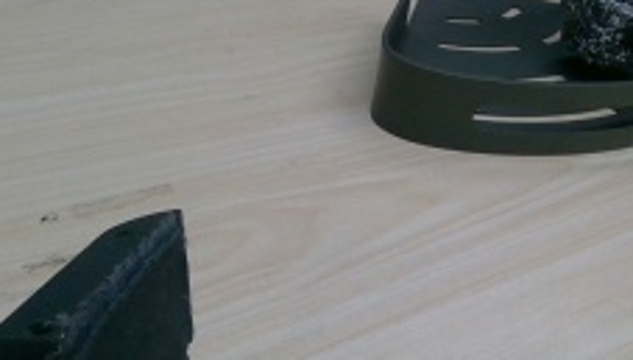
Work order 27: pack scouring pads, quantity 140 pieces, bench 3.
- Is the separation between the spot at pixel (458,266) and the camera under 40cm? Write 1 for yes and 0 for no.
- 1
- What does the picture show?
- A dark slotted tray holding a rough, dark, scourer-like object sits on a pale surface, with a dark gripper finger at the lower left.
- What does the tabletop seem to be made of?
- Light-coloured wood
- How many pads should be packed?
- The work order calls for 140 pieces.
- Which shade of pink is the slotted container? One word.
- Olive
